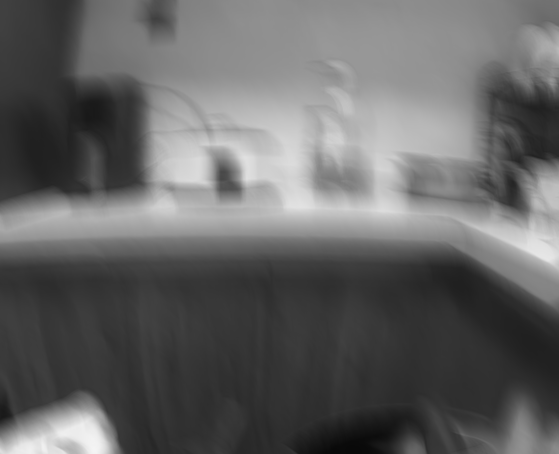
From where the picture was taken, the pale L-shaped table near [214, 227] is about 0.698 m away.
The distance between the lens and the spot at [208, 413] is 0.763 m.
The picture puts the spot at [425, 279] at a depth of 0.735 m.
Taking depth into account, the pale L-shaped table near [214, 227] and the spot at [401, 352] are 0.426 m apart.
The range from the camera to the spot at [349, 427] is 0.271 m.
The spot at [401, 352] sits 0.760 m from the camera.
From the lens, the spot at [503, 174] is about 1.179 m away.
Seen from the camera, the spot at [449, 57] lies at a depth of 1.203 m.
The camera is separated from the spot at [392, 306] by 0.743 m.
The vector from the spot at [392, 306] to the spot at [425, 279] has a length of 0.080 m.
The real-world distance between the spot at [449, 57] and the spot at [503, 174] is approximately 0.421 m.
